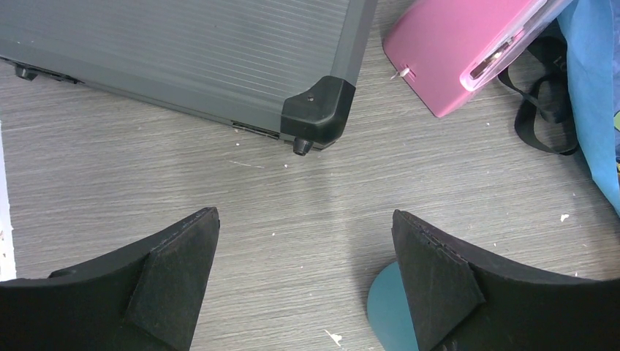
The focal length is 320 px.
pixel (x=202, y=72) depth value: 23.8 centimetres
estimated 3D distance, pixel (x=497, y=327) to pixel (x=432, y=44): 26.5 centimetres
spatial distance pixel (x=202, y=72) to pixel (x=68, y=331): 21.3 centimetres
